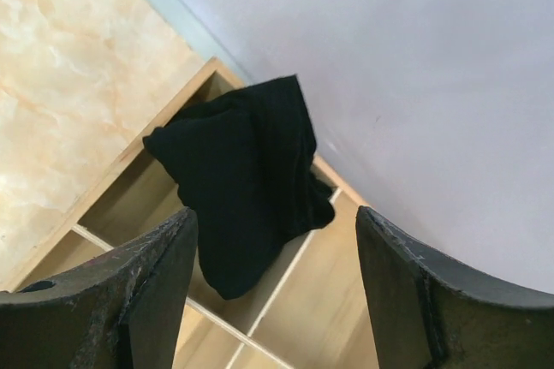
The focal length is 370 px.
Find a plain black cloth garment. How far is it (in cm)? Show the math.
Pixel: (235, 146)
Opposite edges: (214, 99), (282, 246)
Size in the image = √((282 − 214)² + (246 − 99)²) = 162 px
Physical size ≈ 9.2 cm
Distance from the camera = focal length × physical size ÷ size in the image = 370 × 9.2 ÷ 162 = 21.0 cm
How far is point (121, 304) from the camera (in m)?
0.079
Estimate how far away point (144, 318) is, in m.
0.091
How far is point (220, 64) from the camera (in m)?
0.213
